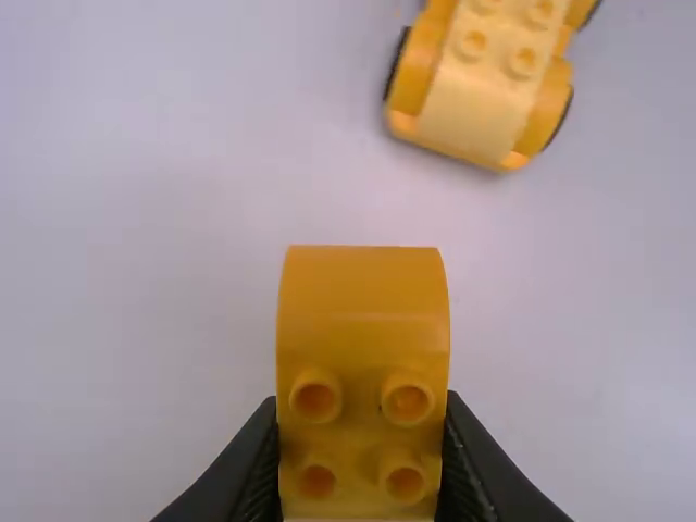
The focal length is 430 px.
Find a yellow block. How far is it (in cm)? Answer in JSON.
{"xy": [363, 345], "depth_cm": 7.5}
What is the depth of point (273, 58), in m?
0.164
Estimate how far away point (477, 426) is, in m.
0.075
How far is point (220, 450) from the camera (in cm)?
16.4
